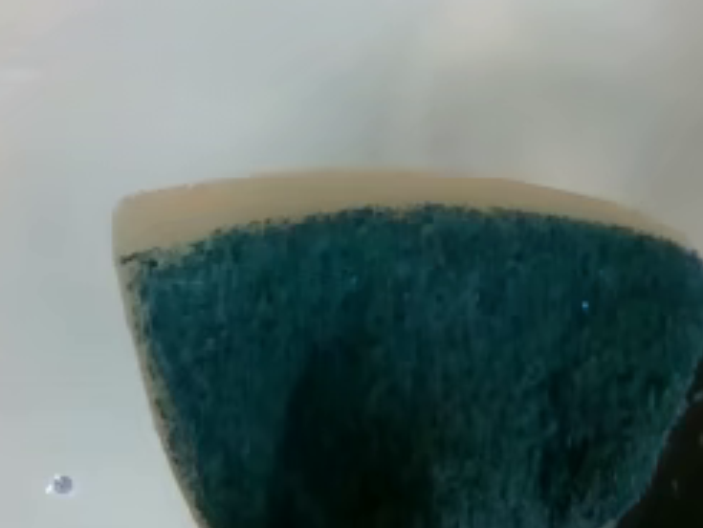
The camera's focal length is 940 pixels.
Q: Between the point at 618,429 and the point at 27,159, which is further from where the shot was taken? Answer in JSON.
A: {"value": "point at 27,159"}
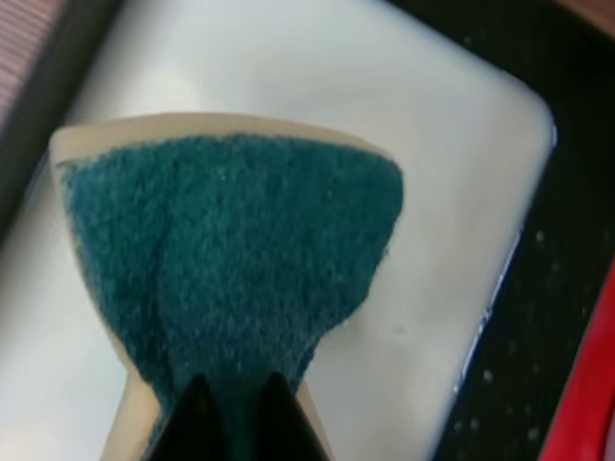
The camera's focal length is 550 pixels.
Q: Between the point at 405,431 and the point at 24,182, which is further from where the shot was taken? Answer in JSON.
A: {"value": "point at 405,431"}
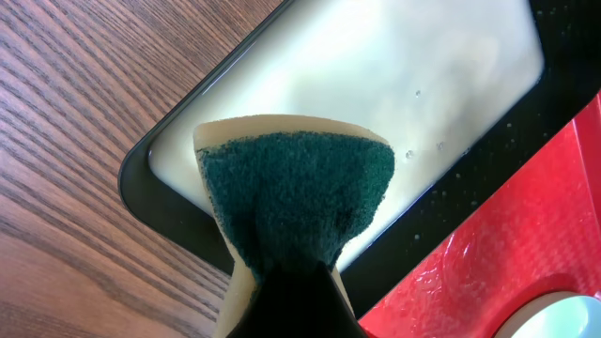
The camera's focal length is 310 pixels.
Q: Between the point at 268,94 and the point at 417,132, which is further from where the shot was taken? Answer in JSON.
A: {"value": "point at 417,132"}
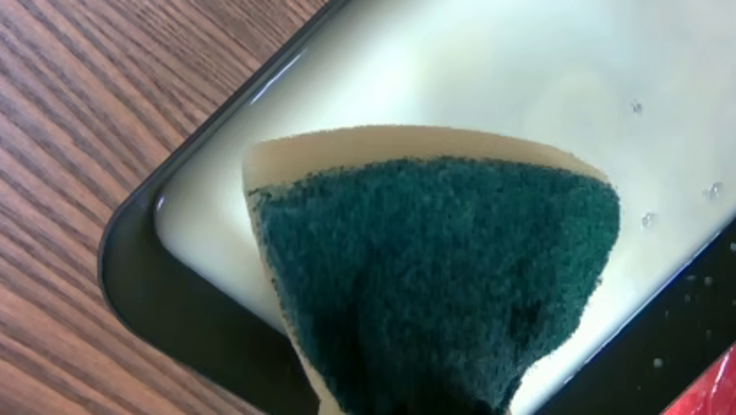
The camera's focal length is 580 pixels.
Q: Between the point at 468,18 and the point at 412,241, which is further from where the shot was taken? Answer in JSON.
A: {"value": "point at 468,18"}
